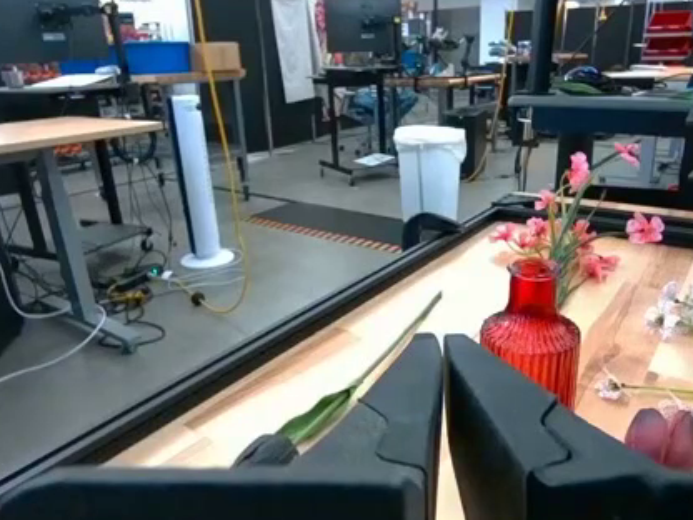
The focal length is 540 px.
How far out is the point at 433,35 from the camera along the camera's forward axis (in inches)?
183.90

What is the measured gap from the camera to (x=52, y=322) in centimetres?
255.4

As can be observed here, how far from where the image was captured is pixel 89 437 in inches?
14.46

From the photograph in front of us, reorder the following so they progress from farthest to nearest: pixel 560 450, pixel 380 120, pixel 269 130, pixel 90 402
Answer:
1. pixel 269 130
2. pixel 380 120
3. pixel 90 402
4. pixel 560 450

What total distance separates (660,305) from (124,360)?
210.8 centimetres

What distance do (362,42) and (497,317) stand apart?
14.521ft

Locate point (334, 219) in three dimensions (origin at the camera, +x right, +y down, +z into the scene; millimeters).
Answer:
(-76, -280, 3737)

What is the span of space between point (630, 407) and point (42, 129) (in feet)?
7.59

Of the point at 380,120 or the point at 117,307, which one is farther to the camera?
the point at 380,120

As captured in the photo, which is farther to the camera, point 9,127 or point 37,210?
point 37,210

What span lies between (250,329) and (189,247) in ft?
4.00

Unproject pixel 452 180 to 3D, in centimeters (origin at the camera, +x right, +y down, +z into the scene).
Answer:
(66.0, -48.9, 330.1)

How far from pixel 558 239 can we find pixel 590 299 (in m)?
0.08

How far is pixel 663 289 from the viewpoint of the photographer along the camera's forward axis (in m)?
0.49

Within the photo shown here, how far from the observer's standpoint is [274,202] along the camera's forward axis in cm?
422.1

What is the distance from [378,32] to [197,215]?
2379 mm

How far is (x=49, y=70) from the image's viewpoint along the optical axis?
306.7cm

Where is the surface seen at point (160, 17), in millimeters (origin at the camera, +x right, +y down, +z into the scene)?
(-1417, -1865, 4267)

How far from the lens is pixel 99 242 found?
3155mm

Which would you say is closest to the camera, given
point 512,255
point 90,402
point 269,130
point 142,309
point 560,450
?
point 560,450

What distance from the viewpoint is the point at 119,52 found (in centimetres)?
304.6

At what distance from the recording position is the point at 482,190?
3818mm
